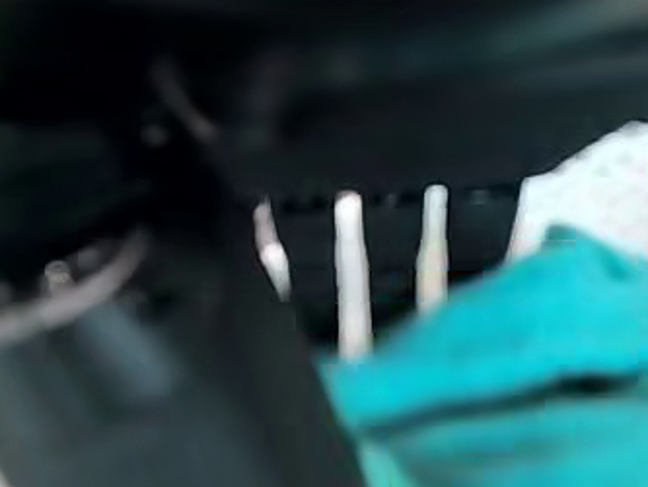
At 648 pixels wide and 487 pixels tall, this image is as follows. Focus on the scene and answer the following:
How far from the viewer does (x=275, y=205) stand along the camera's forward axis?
0.090 metres

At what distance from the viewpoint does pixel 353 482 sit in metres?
0.074

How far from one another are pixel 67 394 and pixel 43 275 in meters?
0.014

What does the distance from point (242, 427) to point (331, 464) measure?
1.5 centimetres

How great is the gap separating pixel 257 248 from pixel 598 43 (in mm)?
40

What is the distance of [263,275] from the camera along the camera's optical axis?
66mm

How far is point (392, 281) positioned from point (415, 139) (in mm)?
56

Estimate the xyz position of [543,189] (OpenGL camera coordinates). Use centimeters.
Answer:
(8.9, 2.2, -23.2)

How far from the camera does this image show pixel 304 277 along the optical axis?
0.347ft

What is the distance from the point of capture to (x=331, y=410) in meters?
0.072

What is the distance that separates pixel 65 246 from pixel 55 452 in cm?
2.0

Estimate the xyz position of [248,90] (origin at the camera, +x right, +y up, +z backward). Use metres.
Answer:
(-0.007, 0.014, -0.058)

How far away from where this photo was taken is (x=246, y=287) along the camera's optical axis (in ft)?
0.208

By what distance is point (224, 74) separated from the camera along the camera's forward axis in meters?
0.058

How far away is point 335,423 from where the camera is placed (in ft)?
0.237

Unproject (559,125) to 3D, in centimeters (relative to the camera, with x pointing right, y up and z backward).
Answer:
(2.5, 1.2, -6.1)

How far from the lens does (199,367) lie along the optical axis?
59mm

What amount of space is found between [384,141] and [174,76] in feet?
0.069
